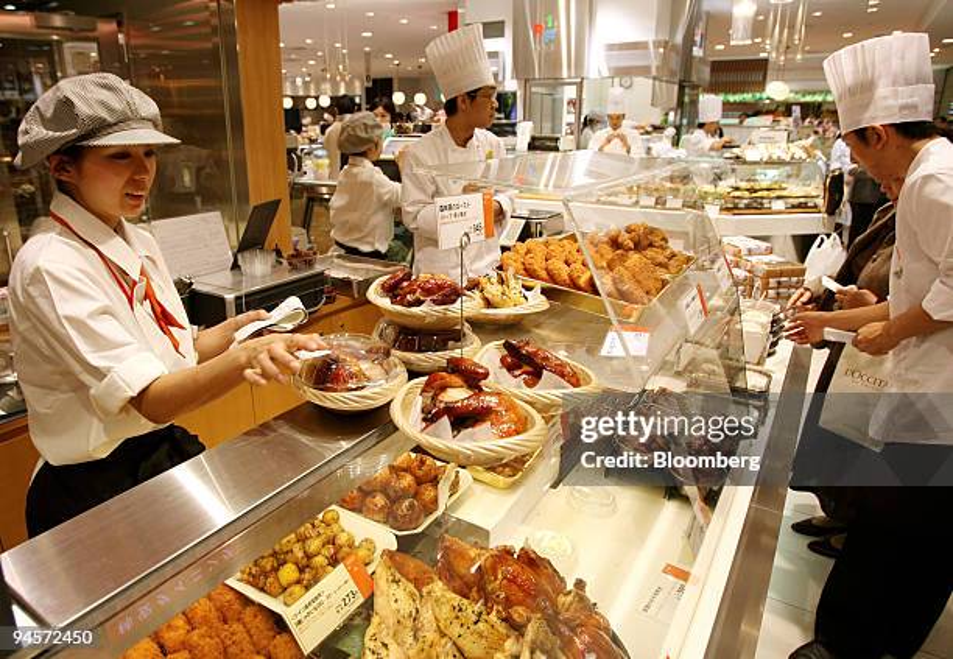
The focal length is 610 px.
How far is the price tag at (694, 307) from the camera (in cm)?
167.8
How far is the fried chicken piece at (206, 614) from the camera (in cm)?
115.4
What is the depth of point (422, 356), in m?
1.59
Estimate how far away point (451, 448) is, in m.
1.15
